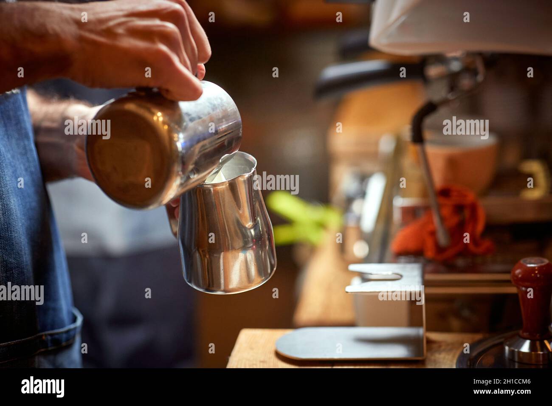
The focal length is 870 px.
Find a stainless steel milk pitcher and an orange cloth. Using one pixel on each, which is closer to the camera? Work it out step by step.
Stainless steel milk pitcher: pixel (161, 145), depth ≈ 65.0 cm
Orange cloth: pixel (456, 224), depth ≈ 107.1 cm
Compare the depths: 65.0 < 107.1
Closer: stainless steel milk pitcher
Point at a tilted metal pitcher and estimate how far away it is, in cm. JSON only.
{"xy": [226, 231], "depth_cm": 74.1}
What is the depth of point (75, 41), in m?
0.660
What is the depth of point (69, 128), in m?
0.909
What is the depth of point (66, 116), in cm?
91.8
